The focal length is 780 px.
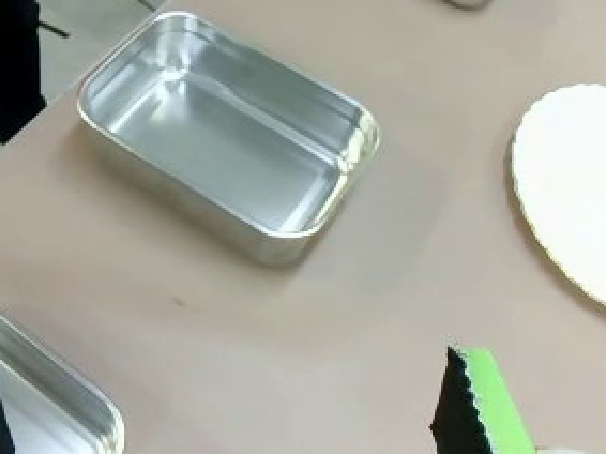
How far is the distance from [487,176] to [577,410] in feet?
0.624

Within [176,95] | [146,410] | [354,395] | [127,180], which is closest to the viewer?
[146,410]

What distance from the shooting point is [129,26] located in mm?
1818

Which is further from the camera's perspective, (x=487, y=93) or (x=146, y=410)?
(x=487, y=93)

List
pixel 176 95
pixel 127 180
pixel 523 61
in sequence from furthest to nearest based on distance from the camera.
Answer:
pixel 523 61, pixel 176 95, pixel 127 180

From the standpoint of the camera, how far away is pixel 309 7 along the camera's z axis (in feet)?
2.131

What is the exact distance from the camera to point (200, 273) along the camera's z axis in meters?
0.500

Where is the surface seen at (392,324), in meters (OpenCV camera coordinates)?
(0.060, 0.064, 0.510)

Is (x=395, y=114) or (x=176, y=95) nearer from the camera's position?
(x=176, y=95)

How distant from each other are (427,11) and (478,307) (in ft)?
0.939

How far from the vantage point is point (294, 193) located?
0.543m

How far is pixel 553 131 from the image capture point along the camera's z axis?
24.26 inches

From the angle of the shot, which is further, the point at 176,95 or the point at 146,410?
the point at 176,95

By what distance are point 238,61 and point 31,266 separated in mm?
206

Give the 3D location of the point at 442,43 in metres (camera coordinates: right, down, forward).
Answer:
(0.124, -0.156, 0.658)

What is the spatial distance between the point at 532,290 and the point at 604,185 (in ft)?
0.415

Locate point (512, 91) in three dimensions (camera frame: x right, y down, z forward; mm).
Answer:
(183, -113, 647)

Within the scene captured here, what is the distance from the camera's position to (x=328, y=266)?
0.523 meters

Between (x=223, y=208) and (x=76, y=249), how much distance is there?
0.340ft

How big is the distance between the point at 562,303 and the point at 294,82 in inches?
9.82

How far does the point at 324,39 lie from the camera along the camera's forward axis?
0.633 m

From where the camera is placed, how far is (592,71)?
68.1 cm

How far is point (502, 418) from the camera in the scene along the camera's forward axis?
0.122 meters
